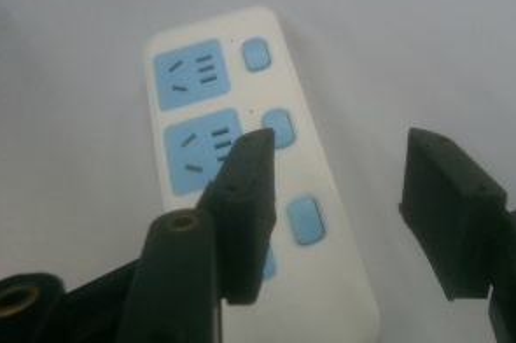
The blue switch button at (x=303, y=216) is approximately 0.4 inches in width.
